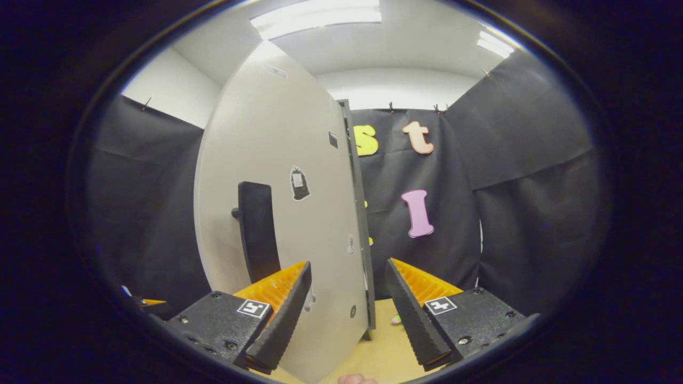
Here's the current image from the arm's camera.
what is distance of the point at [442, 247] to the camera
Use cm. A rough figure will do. 83 cm
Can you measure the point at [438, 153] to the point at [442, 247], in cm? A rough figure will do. 65 cm
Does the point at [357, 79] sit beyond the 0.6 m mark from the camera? yep
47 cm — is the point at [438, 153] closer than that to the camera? nope
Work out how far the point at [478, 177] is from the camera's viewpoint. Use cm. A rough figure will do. 76 cm
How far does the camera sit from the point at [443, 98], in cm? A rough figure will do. 100 cm
